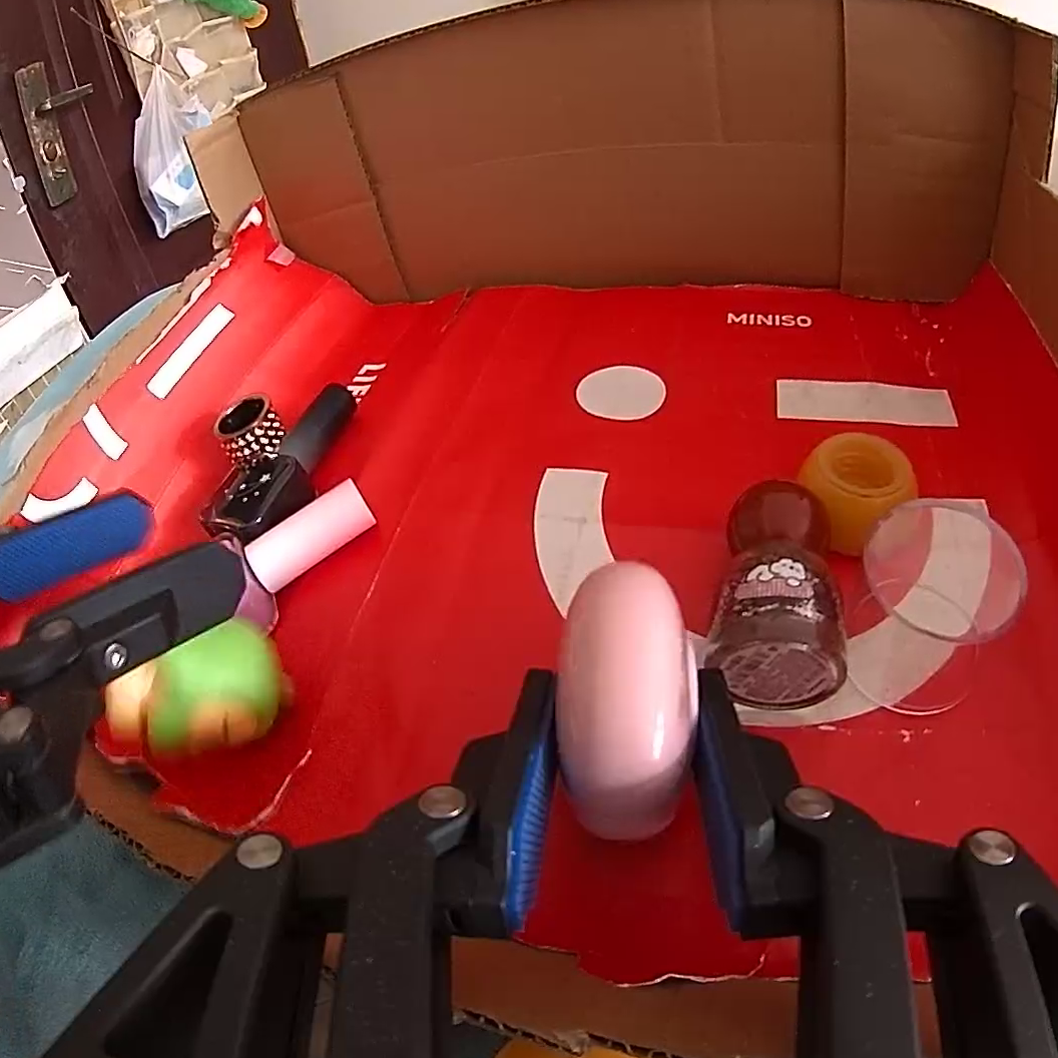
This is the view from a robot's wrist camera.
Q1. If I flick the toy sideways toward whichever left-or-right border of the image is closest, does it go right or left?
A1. left

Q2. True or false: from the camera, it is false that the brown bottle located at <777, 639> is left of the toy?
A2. true

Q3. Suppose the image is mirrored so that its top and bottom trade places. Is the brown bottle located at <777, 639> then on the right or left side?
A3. right

